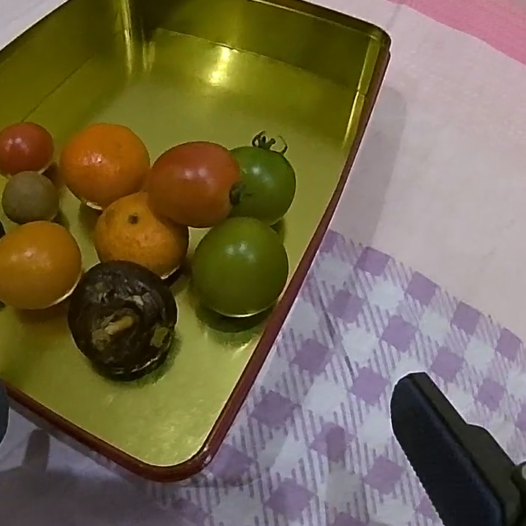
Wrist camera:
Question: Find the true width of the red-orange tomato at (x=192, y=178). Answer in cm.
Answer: 3.1 centimeters

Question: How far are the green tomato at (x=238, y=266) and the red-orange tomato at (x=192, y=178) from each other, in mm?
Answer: 34 millimeters

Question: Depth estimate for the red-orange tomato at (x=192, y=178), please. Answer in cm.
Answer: 16.0 centimeters

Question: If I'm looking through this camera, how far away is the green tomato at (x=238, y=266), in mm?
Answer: 159 millimeters

